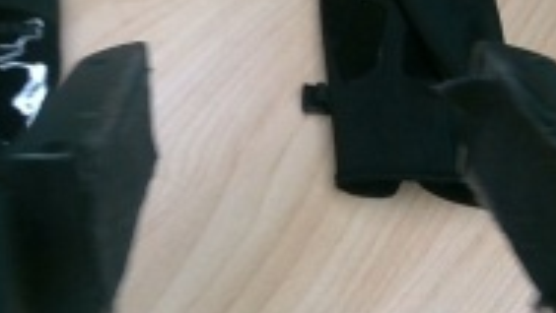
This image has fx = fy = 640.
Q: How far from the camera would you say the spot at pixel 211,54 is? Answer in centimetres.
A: I'd estimate 29.7cm.
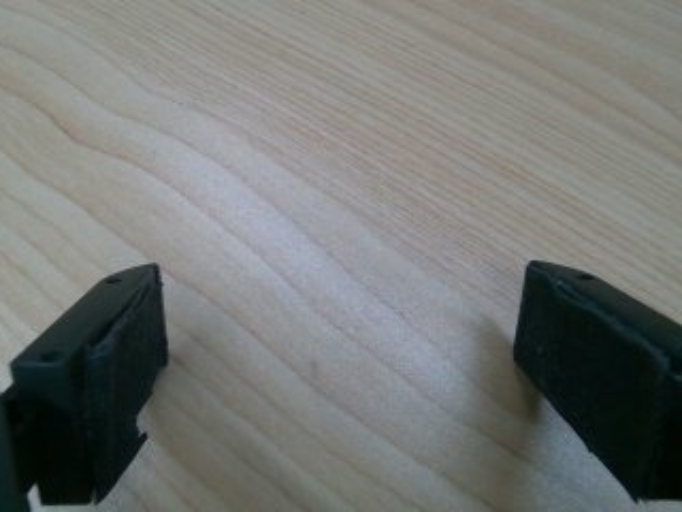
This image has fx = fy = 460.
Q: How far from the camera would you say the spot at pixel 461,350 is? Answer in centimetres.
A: I'd estimate 10.6cm.
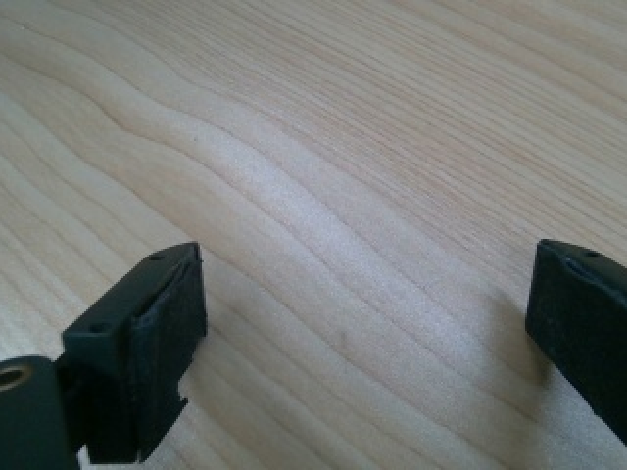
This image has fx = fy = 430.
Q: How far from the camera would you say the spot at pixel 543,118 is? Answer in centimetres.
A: I'd estimate 13.3cm.
